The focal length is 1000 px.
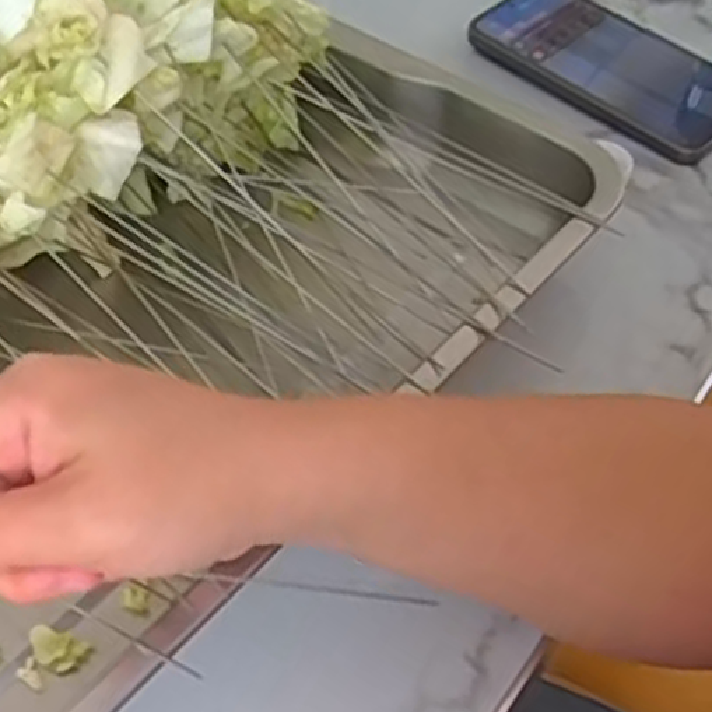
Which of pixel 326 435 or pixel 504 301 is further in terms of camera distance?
pixel 504 301

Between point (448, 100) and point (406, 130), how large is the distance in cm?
2.9

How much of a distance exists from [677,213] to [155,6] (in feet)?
0.931

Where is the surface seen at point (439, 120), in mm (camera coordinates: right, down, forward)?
(43, -123, 521)

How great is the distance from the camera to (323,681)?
1.203ft

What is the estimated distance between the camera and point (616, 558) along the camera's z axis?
0.326m

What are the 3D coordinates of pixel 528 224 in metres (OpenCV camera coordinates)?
(0.086, -0.066, 0.504)

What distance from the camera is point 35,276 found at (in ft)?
1.641

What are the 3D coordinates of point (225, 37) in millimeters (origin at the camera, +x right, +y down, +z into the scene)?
(-60, -146, 449)

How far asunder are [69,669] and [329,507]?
138 millimetres

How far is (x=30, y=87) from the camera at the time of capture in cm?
40.1

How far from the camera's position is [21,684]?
36.8cm

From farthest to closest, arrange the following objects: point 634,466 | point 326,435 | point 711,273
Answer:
point 711,273 → point 634,466 → point 326,435

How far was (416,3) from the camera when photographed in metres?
0.796

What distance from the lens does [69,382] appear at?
0.912ft

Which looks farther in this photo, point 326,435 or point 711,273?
point 711,273

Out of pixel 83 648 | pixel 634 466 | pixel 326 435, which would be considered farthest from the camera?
pixel 83 648

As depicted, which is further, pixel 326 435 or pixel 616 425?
pixel 616 425

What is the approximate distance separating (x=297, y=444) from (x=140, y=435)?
0.046 metres

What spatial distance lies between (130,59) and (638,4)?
0.390m

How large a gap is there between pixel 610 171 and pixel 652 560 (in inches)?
8.49

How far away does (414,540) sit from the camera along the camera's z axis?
327 millimetres

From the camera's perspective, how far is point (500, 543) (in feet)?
1.079
